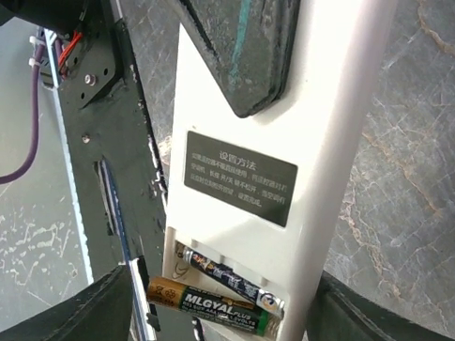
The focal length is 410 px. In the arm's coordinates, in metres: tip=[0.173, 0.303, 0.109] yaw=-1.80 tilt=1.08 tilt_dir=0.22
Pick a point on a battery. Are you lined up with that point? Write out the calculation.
Battery: pixel (216, 271)
Going straight down, the gripper lands at: (217, 272)
Gap right in the image ≈ 0.012 m
Gap up in the image ≈ 0.002 m
Image right, in the arm's axes = (cos(yaw), sin(yaw)) = (cos(-1.80), sin(-1.80)) = (-0.227, -0.974)
Image up, in the arm's axes = (-sin(yaw), cos(yaw)) = (0.974, -0.227)
Move = gap right × image right + gap up × image up = 0.012 × (-0.227, -0.974) + 0.002 × (0.974, -0.227) = (-0.001, -0.012) m
Target = tip + move = (0.173, 0.303) + (-0.001, -0.012) = (0.172, 0.291) m
Length of the move = √((-0.001)² + (-0.012)²) = 0.012 m
Lined up (within 0.02 m)? 0.012 < 0.02, so yes
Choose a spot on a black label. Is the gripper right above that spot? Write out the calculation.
Black label: pixel (235, 174)
Going straight down, the gripper lands at: (217, 272)
Gap right in the image ≈ 0.031 m
Gap up in the image ≈ 0.030 m
Image right, in the arm's axes = (cos(yaw), sin(yaw)) = (cos(-1.80), sin(-1.80)) = (-0.227, -0.974)
Image up, in the arm's axes = (-sin(yaw), cos(yaw)) = (0.974, -0.227)
Move = gap right × image right + gap up × image up = 0.031 × (-0.227, -0.974) + 0.030 × (0.974, -0.227) = (0.022, -0.037) m
Target = tip + move = (0.173, 0.303) + (0.022, -0.037) = (0.195, 0.266) m
Length of the move = √(0.022² + (-0.037)²) = 0.043 m
Lined up (within 0.02 m)? 0.043 ≥ 0.02, so no
